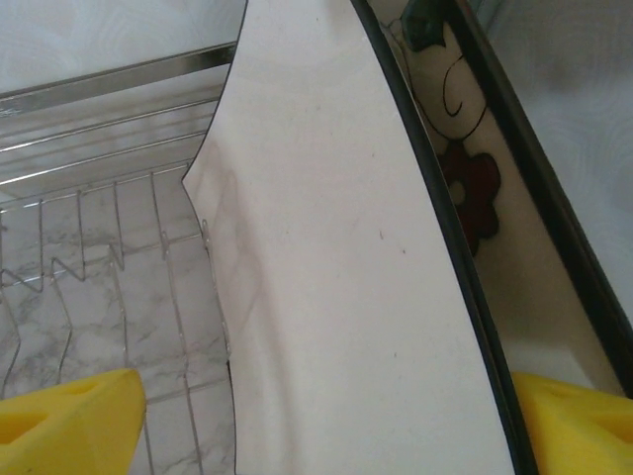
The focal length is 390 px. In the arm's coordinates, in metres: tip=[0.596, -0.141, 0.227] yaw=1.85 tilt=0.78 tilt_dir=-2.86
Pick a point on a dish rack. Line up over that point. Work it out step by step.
Dish rack: at (99, 198)
Spot straight below the gripper: (319, 387)
Gap right in the image ≈ -0.190 m
Gap up in the image ≈ 0.148 m
Image right, in the arm's axes = (cos(yaw), sin(yaw)) = (cos(1.85), sin(1.85)) = (-0.276, 0.961)
Image up, in the arm's axes = (-sin(yaw), cos(yaw)) = (-0.961, -0.276)
Move = gap right × image right + gap up × image up = -0.190 × (-0.276, 0.961) + 0.148 × (-0.961, -0.276) = (-0.090, -0.223) m
Goal = tip + move = (0.596, -0.141) + (-0.090, -0.223) = (0.506, -0.364) m
Length of the move = √((-0.090)² + (-0.223)²) = 0.240 m
Lined up to begin with (within 0.02 m)? 0.240 ≥ 0.02, so no
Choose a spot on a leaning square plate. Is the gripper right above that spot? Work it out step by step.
Leaning square plate: at (336, 257)
Spot straight below the gripper: (319, 387)
Gap right in the image ≈ 0.006 m
Gap up in the image ≈ 0.045 m
Image right, in the arm's axes = (cos(yaw), sin(yaw)) = (cos(1.85), sin(1.85)) = (-0.276, 0.961)
Image up, in the arm's axes = (-sin(yaw), cos(yaw)) = (-0.961, -0.276)
Move = gap right × image right + gap up × image up = 0.006 × (-0.276, 0.961) + 0.045 × (-0.961, -0.276) = (-0.045, -0.007) m
Goal = tip + move = (0.596, -0.141) + (-0.045, -0.007) = (0.551, -0.148) m
Length of the move = √((-0.045)² + (-0.007)²) = 0.046 m
Lined up (within 0.02 m)? 0.046 ≥ 0.02, so no
